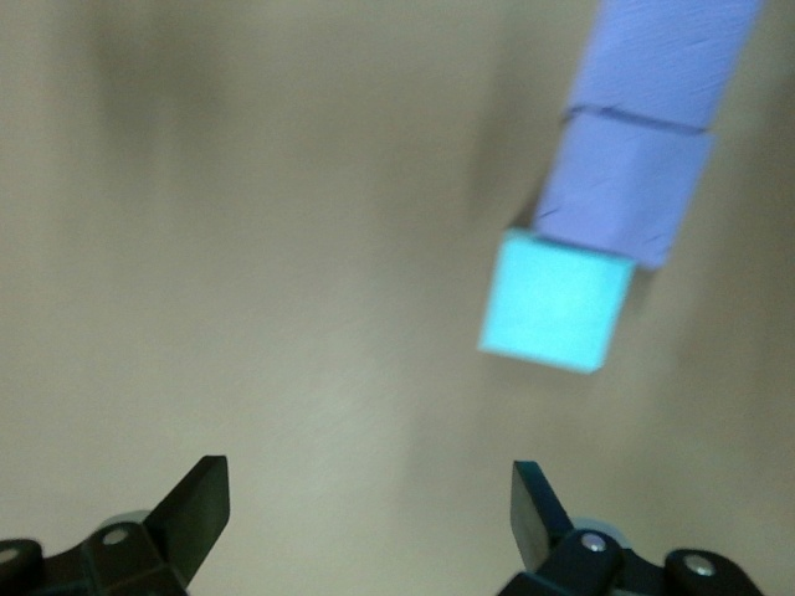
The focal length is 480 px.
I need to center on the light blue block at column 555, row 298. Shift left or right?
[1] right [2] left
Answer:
[1] right
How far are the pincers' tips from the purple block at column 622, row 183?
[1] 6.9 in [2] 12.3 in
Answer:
[1] 6.9 in
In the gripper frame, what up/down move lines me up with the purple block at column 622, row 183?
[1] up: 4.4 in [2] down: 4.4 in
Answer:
[1] up: 4.4 in
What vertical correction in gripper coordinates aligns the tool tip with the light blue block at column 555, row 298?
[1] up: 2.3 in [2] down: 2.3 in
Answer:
[1] up: 2.3 in
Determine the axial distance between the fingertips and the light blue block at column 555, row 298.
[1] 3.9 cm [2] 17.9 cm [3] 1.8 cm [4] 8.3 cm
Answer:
[4] 8.3 cm
